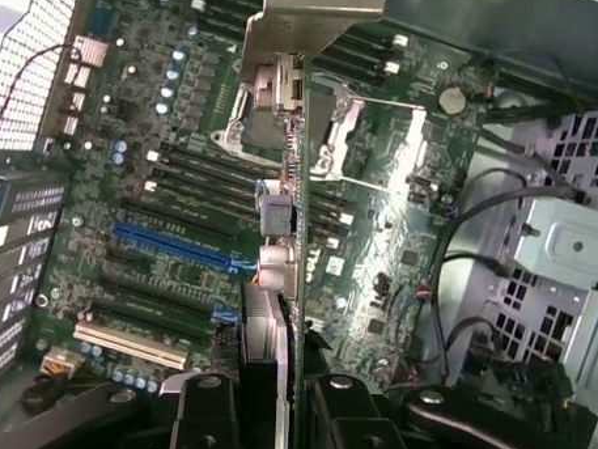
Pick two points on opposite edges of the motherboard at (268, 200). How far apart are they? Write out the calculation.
Actual size ≈ 29.2 cm
Endpoints: (60, 139), (432, 249)
Size in pixels = √((432 − 60)² + (249 − 139)²) = 388 px
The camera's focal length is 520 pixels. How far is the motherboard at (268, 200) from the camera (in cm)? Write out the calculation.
Depth = focal length × actual size ÷ size in pixels = 520 × 29.2 ÷ 388 = 39.1 cm
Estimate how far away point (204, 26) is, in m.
0.38
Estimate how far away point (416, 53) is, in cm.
38.5
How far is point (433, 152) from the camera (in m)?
0.39
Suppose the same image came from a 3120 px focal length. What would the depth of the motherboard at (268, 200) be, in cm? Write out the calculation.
Depth = focal length × actual size ÷ size in pixels = 3120 × 29.2 ÷ 388 = 234.8 cm
